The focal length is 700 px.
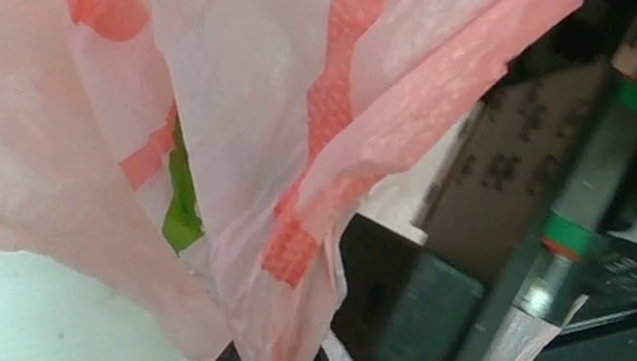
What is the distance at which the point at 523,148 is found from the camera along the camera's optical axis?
12.9 cm

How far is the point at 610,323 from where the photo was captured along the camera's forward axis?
0.415m

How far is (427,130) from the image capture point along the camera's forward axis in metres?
0.111

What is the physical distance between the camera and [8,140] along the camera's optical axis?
0.763 feet

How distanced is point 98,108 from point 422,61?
0.157 metres

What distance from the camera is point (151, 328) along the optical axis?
28.4cm

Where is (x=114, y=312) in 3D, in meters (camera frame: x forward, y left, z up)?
(0.275, 0.082, -0.053)

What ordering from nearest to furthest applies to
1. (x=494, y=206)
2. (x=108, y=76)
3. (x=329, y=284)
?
(x=329, y=284) < (x=494, y=206) < (x=108, y=76)

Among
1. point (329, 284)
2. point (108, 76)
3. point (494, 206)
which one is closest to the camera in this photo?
point (329, 284)

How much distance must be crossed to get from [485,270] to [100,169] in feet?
0.545

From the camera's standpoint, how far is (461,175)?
0.148m

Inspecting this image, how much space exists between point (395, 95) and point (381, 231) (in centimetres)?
2.8

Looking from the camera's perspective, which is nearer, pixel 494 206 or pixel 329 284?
pixel 329 284

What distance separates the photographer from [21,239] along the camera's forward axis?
0.817ft

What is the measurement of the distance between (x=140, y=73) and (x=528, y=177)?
0.156m

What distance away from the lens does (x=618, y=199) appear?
0.401 feet

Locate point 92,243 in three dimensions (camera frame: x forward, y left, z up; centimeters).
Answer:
(25.5, 8.4, -2.3)

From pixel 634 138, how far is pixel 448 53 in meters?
0.037

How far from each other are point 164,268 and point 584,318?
26.2 centimetres

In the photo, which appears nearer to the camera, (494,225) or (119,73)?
(494,225)

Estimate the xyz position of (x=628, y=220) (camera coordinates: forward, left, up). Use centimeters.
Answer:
(12.6, -5.6, -0.7)

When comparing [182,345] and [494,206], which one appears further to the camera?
[182,345]

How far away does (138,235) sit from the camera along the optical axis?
0.849 feet
